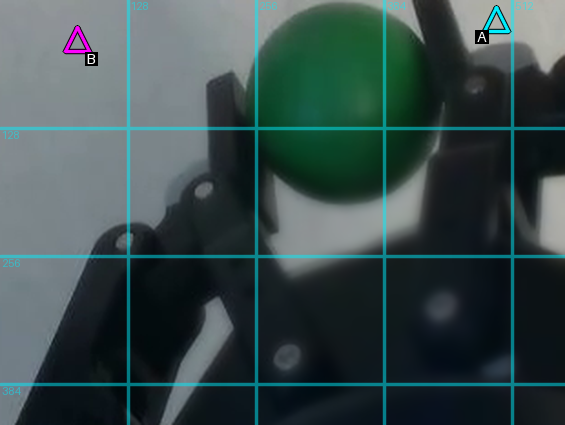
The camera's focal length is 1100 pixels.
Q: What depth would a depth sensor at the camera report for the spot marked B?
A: It's roughly 446 mm from the lens.
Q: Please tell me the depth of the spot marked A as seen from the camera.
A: Depth: 438 mm.
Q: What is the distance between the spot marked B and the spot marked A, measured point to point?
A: approx 165 mm
